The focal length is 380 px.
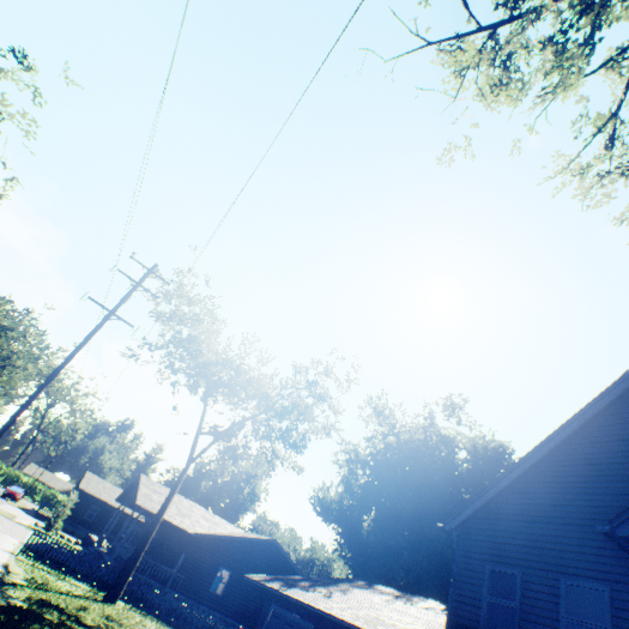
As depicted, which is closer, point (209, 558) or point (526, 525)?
point (526, 525)

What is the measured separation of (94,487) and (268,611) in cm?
4250

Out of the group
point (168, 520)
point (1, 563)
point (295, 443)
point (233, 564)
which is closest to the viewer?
point (1, 563)

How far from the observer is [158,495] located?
95.1ft

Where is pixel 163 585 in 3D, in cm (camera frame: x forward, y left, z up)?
(2511, 1011, -1815)

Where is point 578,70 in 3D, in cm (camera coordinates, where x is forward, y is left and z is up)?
(798, -535, 495)

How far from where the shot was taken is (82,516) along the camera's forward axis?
46.3 metres

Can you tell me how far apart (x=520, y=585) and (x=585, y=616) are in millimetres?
6893

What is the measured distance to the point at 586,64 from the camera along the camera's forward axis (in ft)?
25.7

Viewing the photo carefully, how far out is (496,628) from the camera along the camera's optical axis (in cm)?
1124

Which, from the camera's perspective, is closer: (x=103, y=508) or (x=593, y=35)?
(x=593, y=35)

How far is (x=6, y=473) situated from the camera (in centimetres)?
6791

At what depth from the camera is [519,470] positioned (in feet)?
37.2

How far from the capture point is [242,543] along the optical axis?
28.6m

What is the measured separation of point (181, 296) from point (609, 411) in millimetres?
21090

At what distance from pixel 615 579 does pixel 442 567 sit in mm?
36449

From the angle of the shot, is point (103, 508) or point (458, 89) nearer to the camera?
point (458, 89)

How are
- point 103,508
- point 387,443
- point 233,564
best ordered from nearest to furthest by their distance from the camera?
point 233,564 < point 387,443 < point 103,508

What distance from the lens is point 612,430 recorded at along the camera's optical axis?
10415mm

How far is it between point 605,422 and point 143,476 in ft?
103

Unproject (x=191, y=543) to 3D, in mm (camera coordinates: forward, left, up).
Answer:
(28647, 9406, -17451)

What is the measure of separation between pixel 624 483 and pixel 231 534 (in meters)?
26.0

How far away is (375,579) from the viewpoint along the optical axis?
38.2 m
